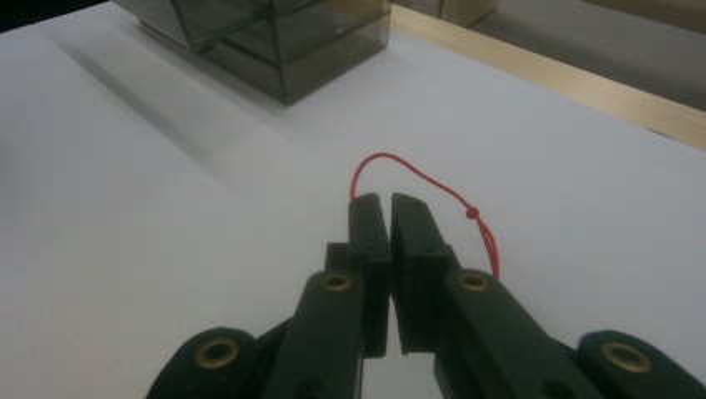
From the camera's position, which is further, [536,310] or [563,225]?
[563,225]

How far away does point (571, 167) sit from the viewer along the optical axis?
0.25m

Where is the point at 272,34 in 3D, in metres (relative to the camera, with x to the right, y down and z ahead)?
(-0.055, -0.113, 0.246)

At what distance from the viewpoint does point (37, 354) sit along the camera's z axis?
17.1cm

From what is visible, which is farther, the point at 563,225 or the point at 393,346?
the point at 563,225

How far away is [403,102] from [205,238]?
7.32 inches

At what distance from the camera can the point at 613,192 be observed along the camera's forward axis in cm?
23.6

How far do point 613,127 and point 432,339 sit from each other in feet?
0.94

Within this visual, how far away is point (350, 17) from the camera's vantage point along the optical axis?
29.2 centimetres

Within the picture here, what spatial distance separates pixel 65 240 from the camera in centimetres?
21.2

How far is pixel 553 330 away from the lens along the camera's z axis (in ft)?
0.59

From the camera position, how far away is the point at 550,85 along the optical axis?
0.35 meters

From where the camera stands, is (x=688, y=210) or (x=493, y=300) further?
(x=688, y=210)

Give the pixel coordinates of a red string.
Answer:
(472, 213)

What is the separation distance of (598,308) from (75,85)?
1.379 feet

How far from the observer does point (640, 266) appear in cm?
20.1

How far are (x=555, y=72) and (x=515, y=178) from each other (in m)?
0.19

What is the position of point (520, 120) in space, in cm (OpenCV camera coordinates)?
(13.2, -6.2, 28.4)
